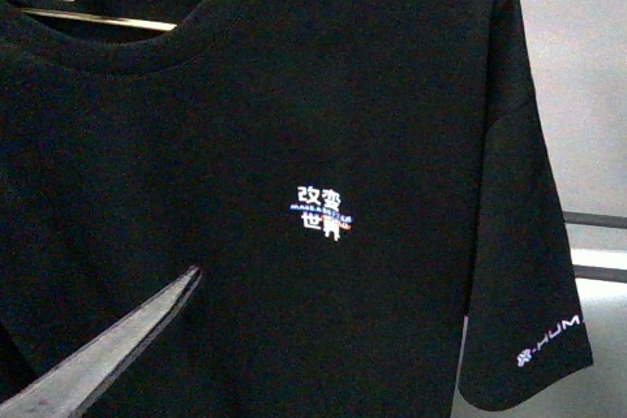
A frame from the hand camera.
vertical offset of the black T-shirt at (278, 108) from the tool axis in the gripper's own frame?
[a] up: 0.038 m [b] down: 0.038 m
b
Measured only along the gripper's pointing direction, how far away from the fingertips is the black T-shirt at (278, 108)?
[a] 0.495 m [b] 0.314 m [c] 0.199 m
c
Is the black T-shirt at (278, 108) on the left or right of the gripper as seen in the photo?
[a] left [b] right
a
